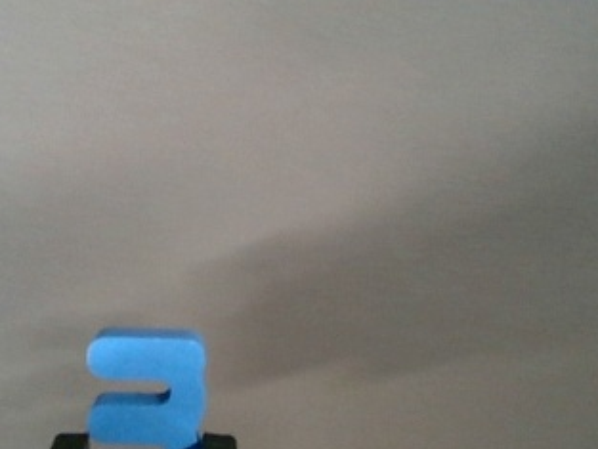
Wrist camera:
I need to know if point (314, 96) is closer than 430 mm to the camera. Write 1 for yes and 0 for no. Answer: 1
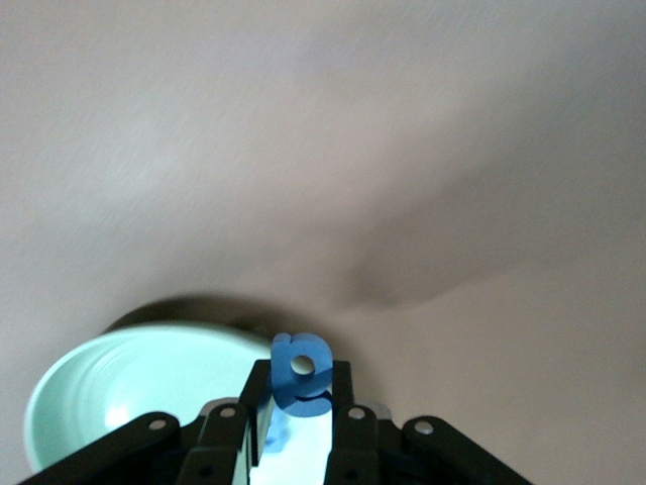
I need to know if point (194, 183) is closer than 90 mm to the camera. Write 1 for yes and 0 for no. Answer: 0
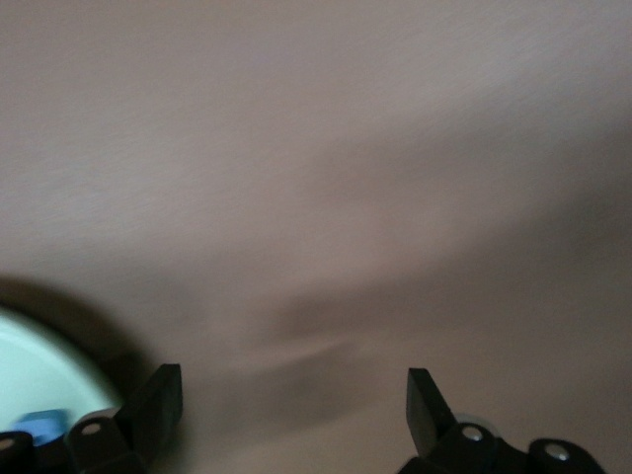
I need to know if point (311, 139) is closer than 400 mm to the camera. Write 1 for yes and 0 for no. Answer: 1
